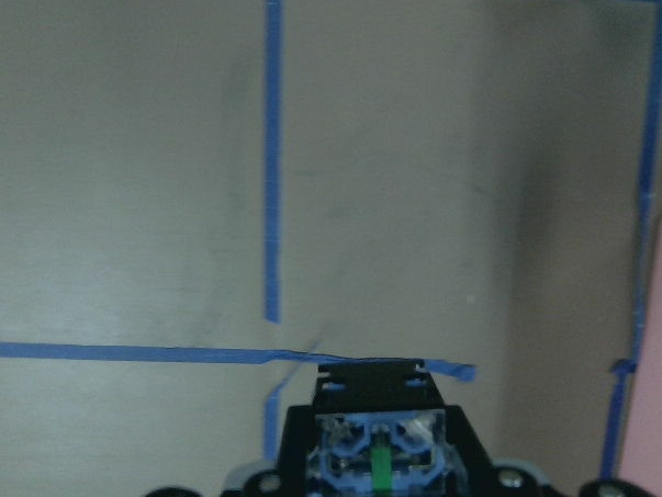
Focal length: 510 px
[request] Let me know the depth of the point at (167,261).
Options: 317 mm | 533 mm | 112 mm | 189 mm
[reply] 317 mm
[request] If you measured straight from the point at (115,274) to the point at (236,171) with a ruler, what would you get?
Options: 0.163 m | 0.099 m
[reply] 0.099 m
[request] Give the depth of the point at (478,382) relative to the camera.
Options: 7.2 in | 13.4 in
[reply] 13.4 in
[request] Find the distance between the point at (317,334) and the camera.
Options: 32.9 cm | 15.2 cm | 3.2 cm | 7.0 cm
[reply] 32.9 cm
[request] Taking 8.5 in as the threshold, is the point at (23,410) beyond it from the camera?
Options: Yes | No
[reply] Yes
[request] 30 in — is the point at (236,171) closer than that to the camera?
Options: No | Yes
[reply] Yes
